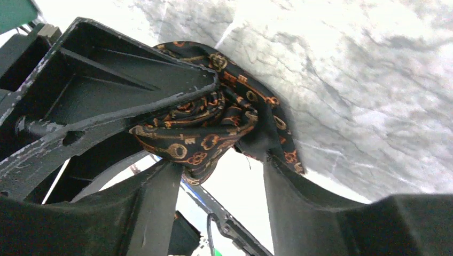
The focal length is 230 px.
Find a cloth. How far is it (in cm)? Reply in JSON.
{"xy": [189, 135], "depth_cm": 11.9}
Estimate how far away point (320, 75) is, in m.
0.10
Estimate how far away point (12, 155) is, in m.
0.09
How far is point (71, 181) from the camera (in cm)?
13.5
